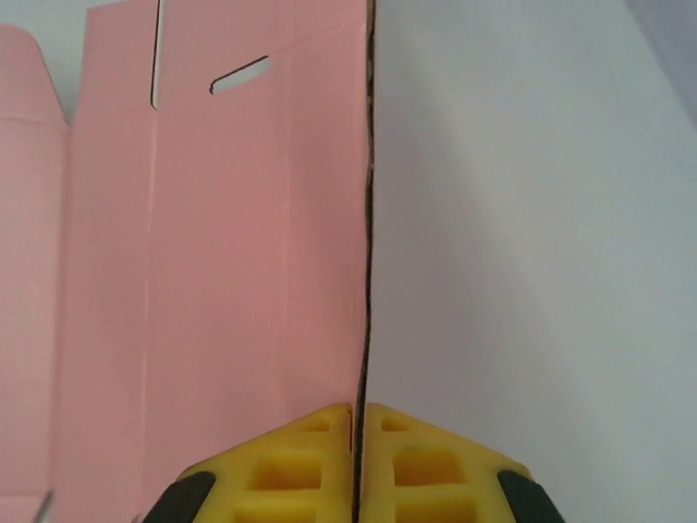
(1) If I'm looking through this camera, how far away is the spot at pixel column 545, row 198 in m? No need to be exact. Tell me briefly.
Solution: 0.29 m or so.
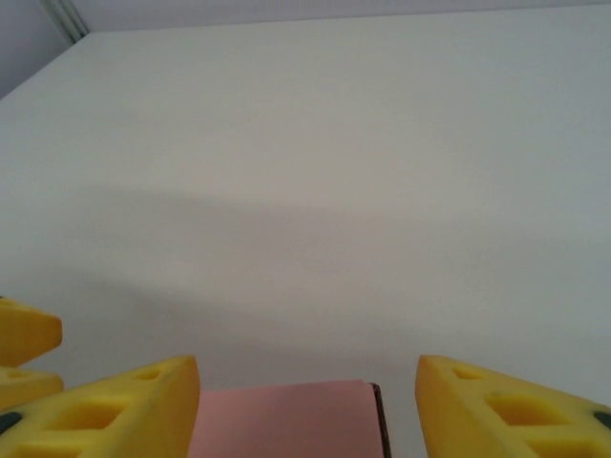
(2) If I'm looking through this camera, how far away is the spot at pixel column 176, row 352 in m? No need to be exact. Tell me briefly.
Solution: 0.24 m or so.
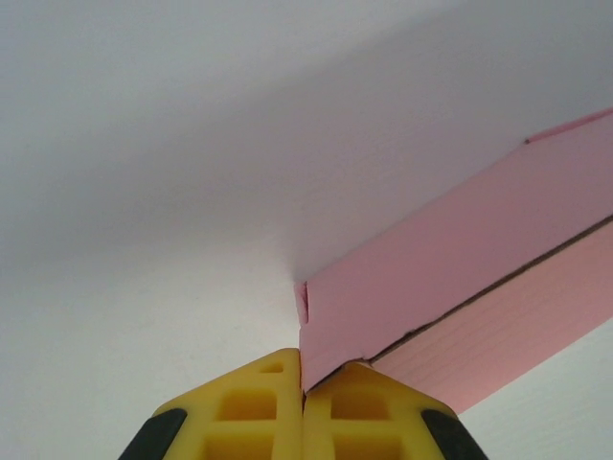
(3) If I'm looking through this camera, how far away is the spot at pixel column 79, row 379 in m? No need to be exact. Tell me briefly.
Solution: 0.20 m or so.
